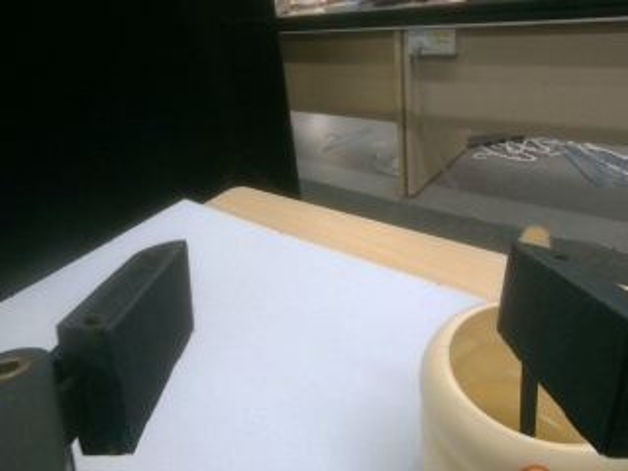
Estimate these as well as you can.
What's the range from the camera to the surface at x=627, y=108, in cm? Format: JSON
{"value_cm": 127.6}
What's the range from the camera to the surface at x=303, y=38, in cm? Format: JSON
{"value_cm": 179.0}
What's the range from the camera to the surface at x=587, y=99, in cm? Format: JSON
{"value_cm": 132.2}
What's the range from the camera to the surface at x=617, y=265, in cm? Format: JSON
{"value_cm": 137.5}
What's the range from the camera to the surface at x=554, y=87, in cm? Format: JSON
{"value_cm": 135.7}
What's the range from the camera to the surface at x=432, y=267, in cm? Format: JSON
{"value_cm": 44.4}
